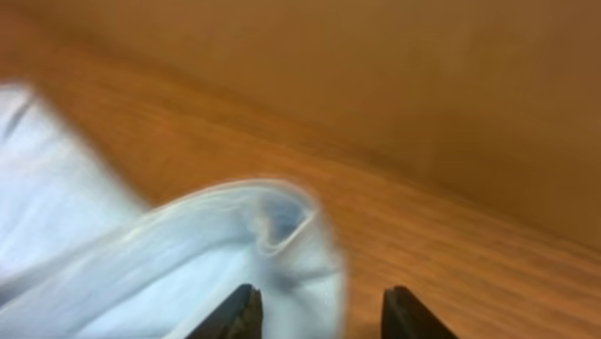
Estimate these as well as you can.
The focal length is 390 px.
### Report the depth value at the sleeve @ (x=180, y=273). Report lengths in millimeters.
135 mm

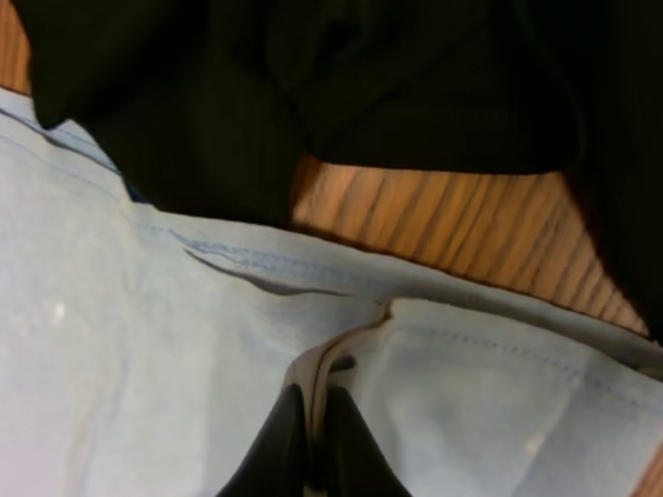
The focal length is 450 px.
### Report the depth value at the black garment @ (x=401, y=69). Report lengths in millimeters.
128 mm

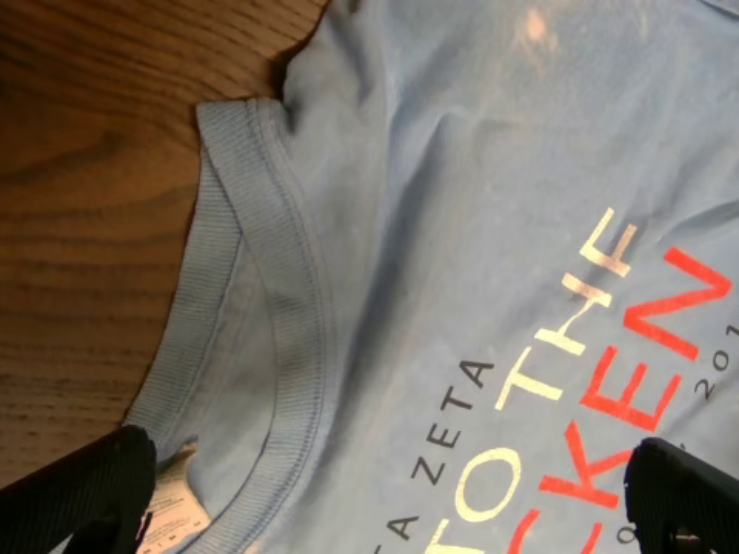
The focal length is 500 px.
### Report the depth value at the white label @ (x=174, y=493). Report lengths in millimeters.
174 mm

